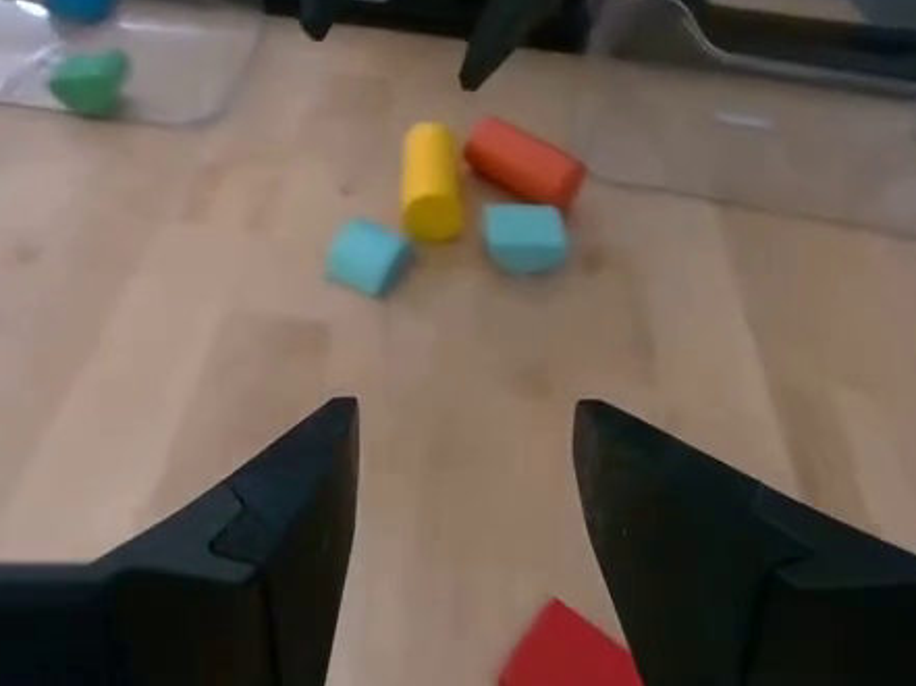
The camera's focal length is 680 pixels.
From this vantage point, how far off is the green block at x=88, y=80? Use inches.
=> 14.4 in
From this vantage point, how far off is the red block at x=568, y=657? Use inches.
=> 7.4 in
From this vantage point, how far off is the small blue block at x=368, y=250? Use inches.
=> 11.8 in
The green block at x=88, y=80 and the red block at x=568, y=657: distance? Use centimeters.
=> 36.3 cm
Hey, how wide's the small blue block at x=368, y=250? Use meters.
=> 0.034 m
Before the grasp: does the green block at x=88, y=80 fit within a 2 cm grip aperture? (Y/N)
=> N
